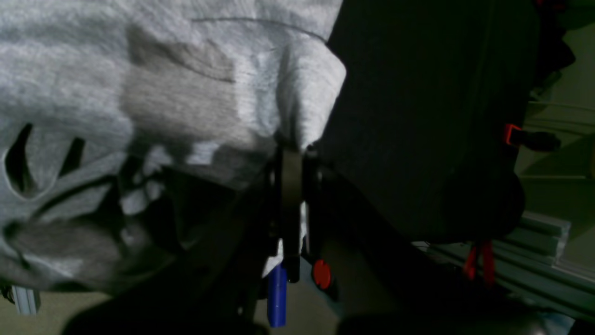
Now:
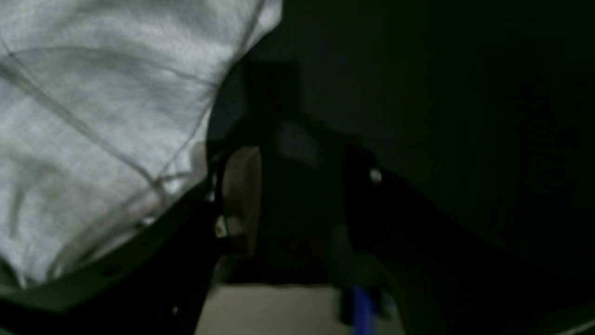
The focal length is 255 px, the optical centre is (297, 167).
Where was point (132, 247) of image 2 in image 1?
on the gripper
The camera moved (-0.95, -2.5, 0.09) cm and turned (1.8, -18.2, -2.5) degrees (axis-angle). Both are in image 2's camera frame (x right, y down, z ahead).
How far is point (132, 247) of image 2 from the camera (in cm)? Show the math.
Same point in image 1: it moves with the camera, so can't triangulate
Depth: about 6.1 cm
